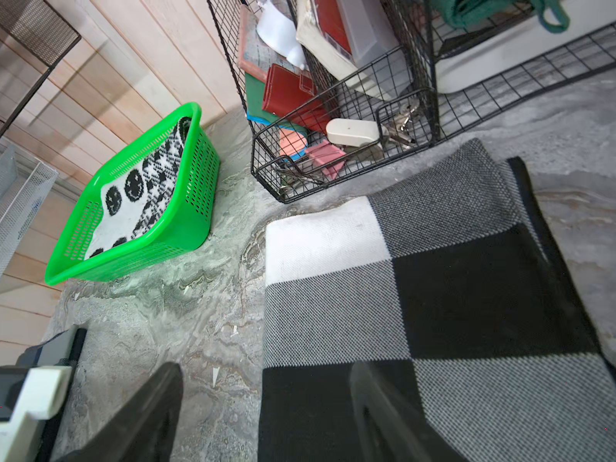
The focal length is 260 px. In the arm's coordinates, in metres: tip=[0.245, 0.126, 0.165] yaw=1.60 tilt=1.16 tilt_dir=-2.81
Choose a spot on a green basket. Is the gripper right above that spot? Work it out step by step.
Green basket: pixel (195, 188)
Where the gripper would land: (379, 398)
Gap right in the picture ≈ -0.204 m
Gap up in the picture ≈ 0.258 m
Picture right, in the arm's axes = (cos(yaw), sin(yaw)) = (cos(1.60), sin(1.60)) = (-0.029, 1.000)
Picture up, in the arm's axes = (-sin(yaw), cos(yaw)) = (-1.000, -0.029)
Move = gap right × picture right + gap up × picture up = -0.204 × (-0.029, 1.000) + 0.258 × (-1.000, -0.029) = (-0.252, -0.211) m
New position = tip + move = (0.245, 0.126) + (-0.252, -0.211) = (-0.007, -0.085) m
Length of the move = √((-0.252)² + (-0.211)²) = 0.329 m
Lined up (within 0.02 m)? 0.329 ≥ 0.02, so no
